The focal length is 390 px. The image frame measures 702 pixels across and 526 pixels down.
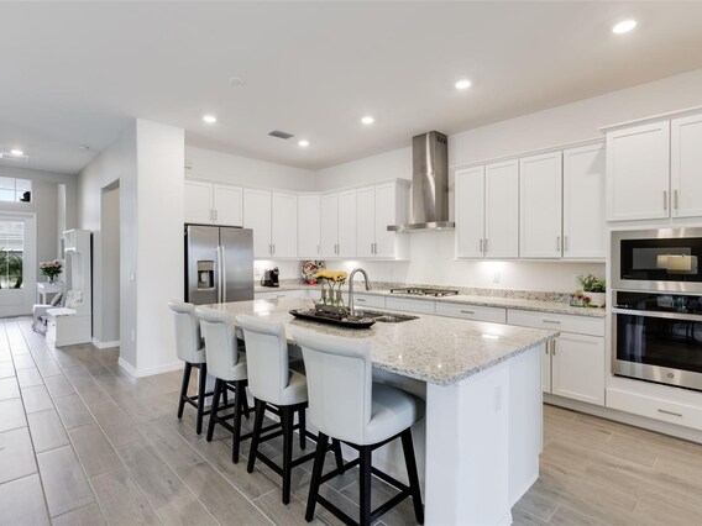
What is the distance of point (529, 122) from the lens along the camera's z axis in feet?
13.6

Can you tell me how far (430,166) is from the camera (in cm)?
474

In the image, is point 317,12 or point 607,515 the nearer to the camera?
point 607,515

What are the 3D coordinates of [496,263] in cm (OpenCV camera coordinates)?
(167, 1, 443)

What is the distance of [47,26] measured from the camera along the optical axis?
8.60 feet

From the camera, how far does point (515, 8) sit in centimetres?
237

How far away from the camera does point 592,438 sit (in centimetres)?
289

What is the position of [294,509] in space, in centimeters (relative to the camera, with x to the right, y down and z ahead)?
(-30, 132, 208)

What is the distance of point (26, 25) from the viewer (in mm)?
2609

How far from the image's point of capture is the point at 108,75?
10.9ft

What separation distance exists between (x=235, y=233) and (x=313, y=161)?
1.92 m

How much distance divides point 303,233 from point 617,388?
14.8ft

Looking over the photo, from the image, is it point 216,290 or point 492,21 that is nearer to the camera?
point 492,21

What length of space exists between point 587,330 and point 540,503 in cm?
165

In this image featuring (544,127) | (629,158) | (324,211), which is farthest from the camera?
(324,211)

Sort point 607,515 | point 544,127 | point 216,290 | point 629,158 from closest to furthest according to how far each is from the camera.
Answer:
point 607,515 < point 629,158 < point 544,127 < point 216,290

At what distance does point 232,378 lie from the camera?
2.64m

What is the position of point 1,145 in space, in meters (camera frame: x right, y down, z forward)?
(-4.82, -1.63, 5.43)

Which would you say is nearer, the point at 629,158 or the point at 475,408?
the point at 475,408

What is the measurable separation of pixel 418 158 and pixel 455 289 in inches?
66.7

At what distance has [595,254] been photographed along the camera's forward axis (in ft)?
11.2

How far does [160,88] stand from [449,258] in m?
3.61

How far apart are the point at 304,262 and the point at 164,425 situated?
151 inches
